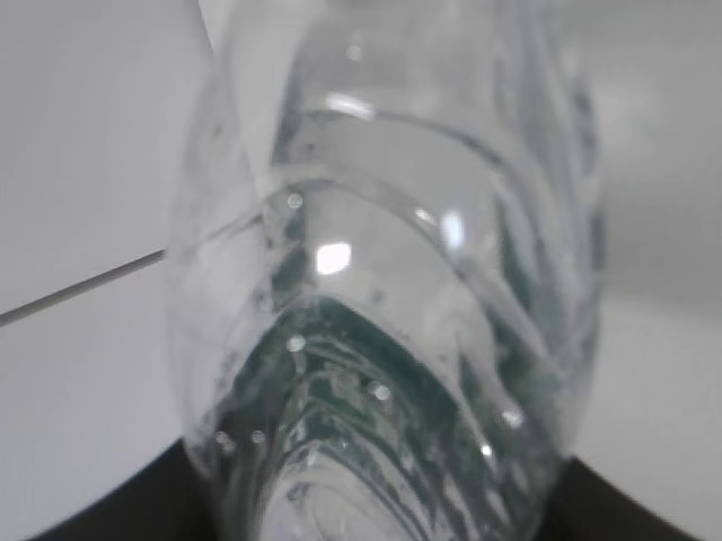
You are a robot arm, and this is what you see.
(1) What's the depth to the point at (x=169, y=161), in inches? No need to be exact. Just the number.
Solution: 15
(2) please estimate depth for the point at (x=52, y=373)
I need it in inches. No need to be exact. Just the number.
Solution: 15
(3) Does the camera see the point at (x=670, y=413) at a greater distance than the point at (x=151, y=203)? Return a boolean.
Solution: False
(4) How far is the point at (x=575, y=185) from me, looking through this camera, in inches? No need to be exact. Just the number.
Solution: 9
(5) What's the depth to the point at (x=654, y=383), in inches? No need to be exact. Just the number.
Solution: 10
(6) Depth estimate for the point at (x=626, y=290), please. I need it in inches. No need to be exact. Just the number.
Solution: 9
